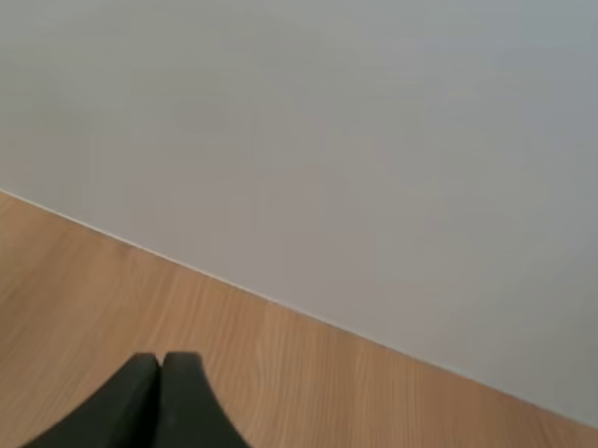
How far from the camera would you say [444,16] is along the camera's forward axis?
1.246ft

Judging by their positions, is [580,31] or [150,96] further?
[150,96]

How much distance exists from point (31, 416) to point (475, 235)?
1.088 ft

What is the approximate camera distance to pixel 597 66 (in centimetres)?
38.7

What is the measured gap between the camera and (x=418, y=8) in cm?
37.8

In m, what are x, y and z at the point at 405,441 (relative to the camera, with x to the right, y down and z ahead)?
(0.076, 0.159, 0.444)

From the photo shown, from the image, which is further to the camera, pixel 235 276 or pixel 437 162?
pixel 235 276

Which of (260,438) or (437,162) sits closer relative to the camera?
(260,438)

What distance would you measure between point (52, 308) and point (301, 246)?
0.644 ft

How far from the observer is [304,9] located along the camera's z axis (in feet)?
1.26

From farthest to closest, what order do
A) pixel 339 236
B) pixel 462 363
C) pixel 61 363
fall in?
pixel 462 363 → pixel 339 236 → pixel 61 363

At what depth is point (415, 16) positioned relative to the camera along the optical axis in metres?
0.38

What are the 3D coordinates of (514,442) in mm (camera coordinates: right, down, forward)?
(170, 174, 491)

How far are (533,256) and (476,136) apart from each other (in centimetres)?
10.9

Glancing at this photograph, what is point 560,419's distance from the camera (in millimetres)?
535

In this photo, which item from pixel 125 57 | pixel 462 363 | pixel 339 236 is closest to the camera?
pixel 125 57

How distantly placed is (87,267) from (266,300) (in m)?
0.15

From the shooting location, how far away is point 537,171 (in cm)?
42.7

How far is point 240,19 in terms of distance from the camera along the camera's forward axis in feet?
1.28

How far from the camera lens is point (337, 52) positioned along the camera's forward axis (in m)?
0.40

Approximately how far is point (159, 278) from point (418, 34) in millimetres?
269

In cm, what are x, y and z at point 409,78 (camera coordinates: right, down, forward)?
(7.3, -9.7, 40.2)

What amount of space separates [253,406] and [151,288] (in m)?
0.13
